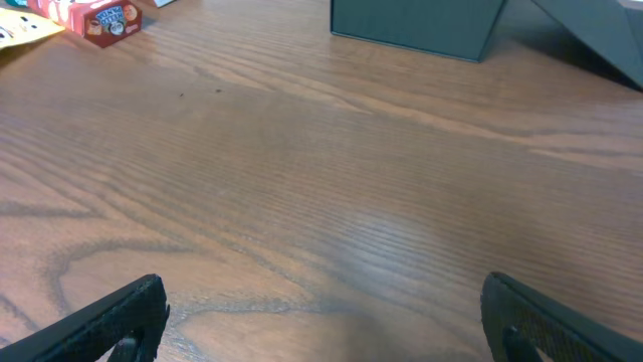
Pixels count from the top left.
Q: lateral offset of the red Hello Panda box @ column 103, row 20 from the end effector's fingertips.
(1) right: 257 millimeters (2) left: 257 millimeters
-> 2
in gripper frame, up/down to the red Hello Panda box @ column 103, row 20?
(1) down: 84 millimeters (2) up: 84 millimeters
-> 2
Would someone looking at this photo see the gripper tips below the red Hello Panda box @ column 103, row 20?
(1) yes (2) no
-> 1
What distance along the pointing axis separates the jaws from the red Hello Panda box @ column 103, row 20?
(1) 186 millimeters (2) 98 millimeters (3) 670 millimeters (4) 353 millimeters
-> 4
